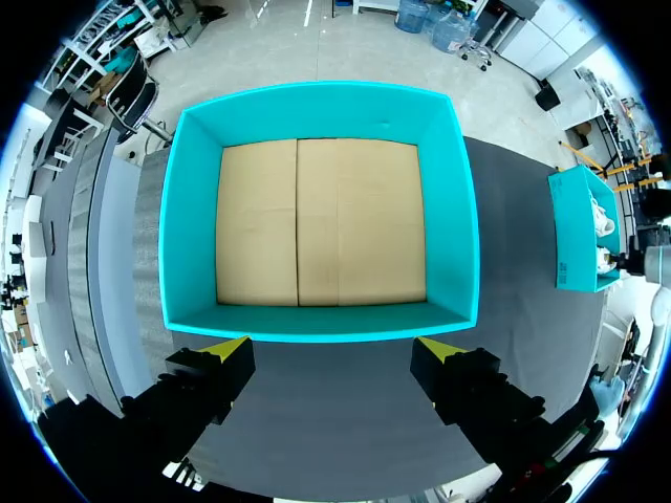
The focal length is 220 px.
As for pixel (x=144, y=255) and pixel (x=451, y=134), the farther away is pixel (x=144, y=255).
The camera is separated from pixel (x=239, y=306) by 33 cm.
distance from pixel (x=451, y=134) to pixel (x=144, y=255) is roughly 59 cm
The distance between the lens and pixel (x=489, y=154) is 35 cm.
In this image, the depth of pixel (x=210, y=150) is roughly 30 cm.
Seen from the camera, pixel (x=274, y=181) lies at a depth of 34 cm.
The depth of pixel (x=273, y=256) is 34 cm.
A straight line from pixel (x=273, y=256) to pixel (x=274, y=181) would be 12 cm long.
